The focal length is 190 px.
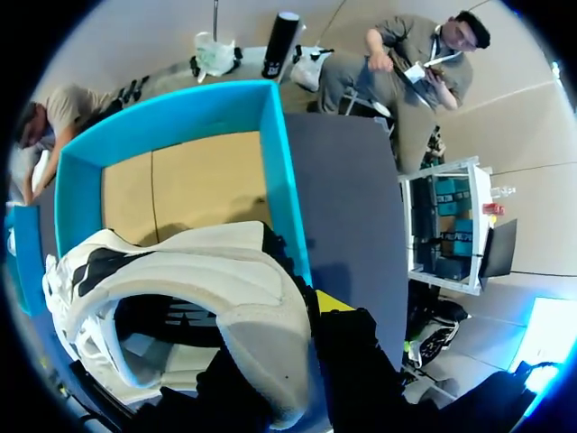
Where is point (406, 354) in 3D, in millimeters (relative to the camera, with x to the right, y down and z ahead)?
(748, 951, 953)

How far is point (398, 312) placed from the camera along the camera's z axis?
0.419m

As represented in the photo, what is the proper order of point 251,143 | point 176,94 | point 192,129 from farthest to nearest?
point 251,143 > point 192,129 > point 176,94

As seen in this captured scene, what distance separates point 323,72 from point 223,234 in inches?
38.25

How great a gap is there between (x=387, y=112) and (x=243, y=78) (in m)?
1.035

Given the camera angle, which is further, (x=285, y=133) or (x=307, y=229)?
(x=307, y=229)

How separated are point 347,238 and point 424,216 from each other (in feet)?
3.586

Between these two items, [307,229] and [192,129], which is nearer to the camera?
[192,129]

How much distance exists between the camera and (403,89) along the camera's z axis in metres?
0.705

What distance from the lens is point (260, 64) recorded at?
107.5cm

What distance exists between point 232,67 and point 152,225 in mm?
1410

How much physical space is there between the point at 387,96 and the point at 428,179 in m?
0.641

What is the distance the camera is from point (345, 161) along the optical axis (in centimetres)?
37.5

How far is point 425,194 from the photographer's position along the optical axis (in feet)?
3.629

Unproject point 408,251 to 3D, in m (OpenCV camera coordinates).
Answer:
(0.801, 0.219, 1.245)

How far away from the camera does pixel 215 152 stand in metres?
0.293

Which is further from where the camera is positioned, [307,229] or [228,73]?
[228,73]

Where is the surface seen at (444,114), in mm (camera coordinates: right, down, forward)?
(1586, -1197, 1405)

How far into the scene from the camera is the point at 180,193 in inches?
10.83

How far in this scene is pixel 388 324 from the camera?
0.408 metres

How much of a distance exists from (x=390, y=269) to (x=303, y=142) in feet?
1.132

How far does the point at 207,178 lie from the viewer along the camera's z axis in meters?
0.290

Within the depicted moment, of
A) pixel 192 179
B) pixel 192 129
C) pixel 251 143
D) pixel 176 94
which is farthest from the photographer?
pixel 251 143
